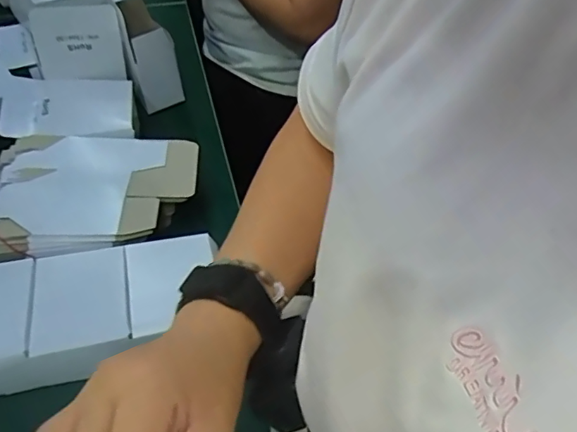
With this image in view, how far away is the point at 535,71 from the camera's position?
0.543ft

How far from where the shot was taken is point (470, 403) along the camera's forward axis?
17.6 centimetres

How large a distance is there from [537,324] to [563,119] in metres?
0.06

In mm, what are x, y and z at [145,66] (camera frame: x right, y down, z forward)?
(-182, -190, 666)

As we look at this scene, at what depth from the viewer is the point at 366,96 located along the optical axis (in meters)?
0.21

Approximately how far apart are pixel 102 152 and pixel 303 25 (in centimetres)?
41.7

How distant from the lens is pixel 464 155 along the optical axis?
0.577 ft

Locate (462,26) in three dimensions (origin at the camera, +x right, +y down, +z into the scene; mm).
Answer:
(60, -65, 183)

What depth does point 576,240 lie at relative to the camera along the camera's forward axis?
0.15 metres

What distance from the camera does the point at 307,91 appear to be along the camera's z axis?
33.9 cm

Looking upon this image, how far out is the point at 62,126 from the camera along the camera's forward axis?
613 millimetres

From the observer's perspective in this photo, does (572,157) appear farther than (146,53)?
No

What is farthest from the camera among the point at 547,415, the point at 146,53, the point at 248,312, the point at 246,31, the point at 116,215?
the point at 246,31

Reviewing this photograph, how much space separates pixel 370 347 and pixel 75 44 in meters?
0.57

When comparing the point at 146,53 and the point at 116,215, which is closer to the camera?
the point at 116,215

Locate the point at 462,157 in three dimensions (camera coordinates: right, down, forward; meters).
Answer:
(0.057, -0.019, 0.176)

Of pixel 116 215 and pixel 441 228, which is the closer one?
pixel 441 228

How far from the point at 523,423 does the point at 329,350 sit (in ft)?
0.29

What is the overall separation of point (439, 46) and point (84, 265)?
1.325 ft

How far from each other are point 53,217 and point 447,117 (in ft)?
1.43

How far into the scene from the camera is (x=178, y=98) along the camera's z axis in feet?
2.38

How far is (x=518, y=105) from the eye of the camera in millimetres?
167

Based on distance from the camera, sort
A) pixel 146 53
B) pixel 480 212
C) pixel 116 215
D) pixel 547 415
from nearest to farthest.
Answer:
pixel 547 415 < pixel 480 212 < pixel 116 215 < pixel 146 53
